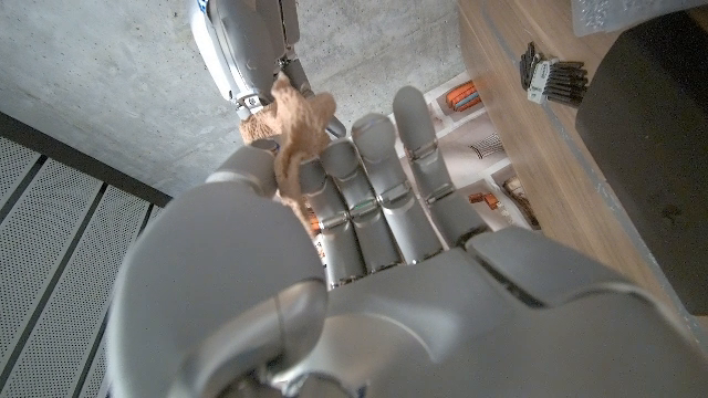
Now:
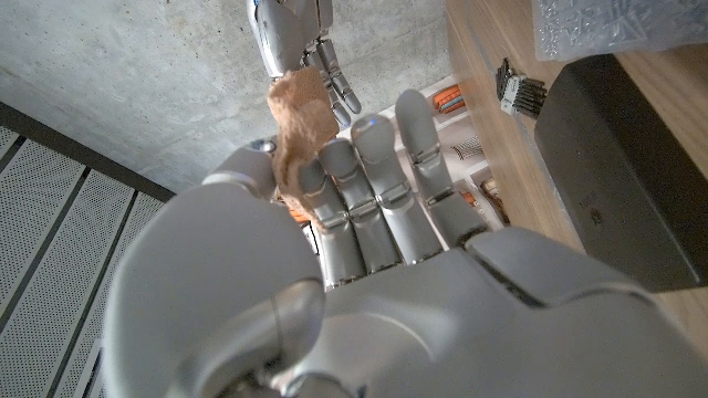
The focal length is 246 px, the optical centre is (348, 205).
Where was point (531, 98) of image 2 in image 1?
[567, 83]
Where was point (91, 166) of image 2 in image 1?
[108, 182]
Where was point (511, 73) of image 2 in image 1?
[539, 58]
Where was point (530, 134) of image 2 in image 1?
[566, 124]
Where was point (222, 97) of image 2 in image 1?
[231, 108]
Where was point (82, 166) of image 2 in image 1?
[99, 182]
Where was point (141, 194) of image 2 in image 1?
[155, 207]
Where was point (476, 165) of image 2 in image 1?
[497, 163]
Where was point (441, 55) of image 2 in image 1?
[453, 51]
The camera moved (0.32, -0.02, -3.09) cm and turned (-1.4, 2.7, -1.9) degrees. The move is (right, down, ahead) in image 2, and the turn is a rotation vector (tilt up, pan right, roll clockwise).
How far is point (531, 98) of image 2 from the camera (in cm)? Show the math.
Match in image 1: (567, 83)
Lens distortion: small, but non-square pixels can throw off triangulation
Estimated depth: about 32.8 cm
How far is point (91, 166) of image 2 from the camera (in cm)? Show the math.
Match in image 1: (108, 182)
Lens distortion: small
Corrected for the turn = (108, 182) rotated by (1.4, -2.7, 1.9) degrees = (85, 166)
Parallax in x = 85 - 91 = -6 px, too small to triangulate
Estimated depth: about 112.6 cm
